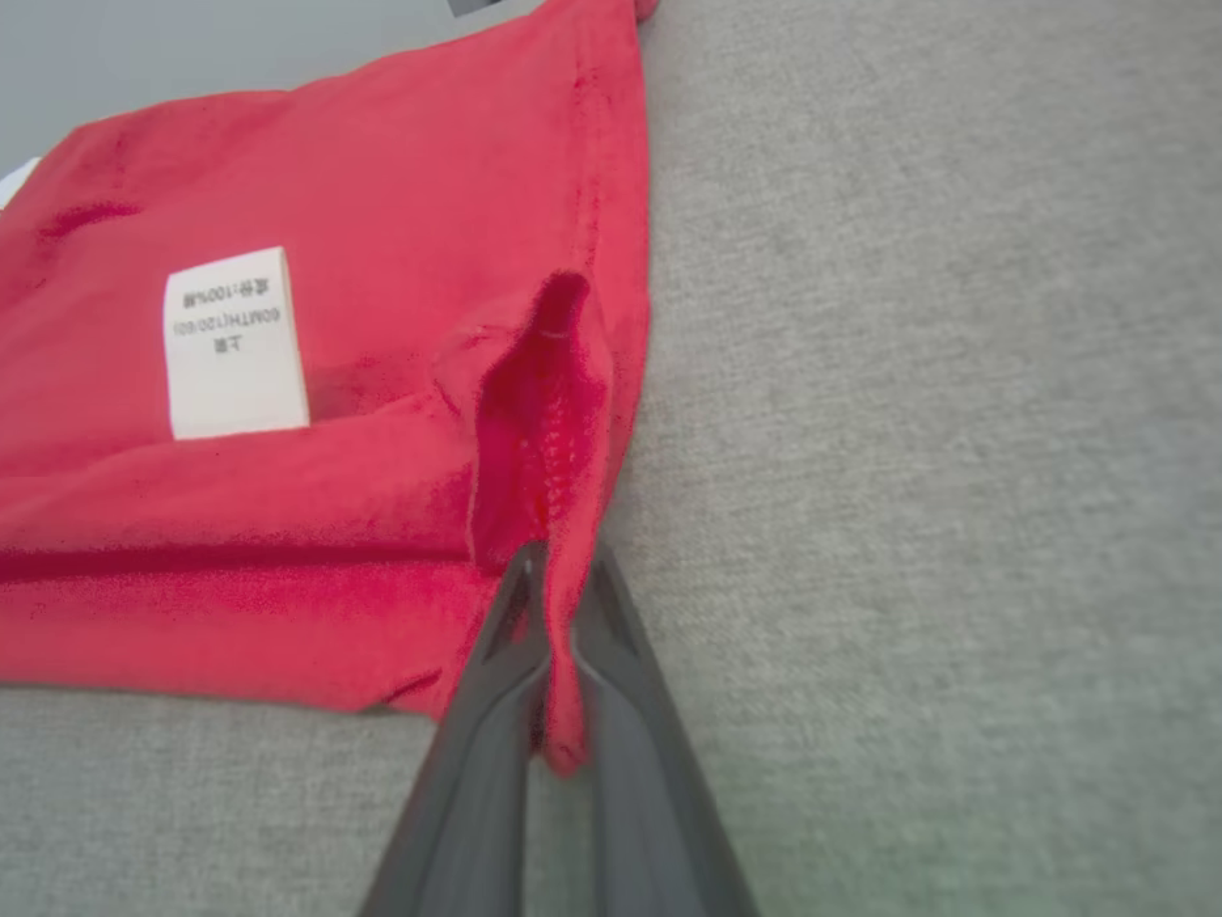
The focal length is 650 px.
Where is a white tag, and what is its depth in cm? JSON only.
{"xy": [231, 338], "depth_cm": 11.8}
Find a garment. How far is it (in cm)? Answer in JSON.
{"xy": [33, 535], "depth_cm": 13.5}
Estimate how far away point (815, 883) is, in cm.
7.6
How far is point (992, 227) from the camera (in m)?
0.11
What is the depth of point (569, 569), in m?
0.09
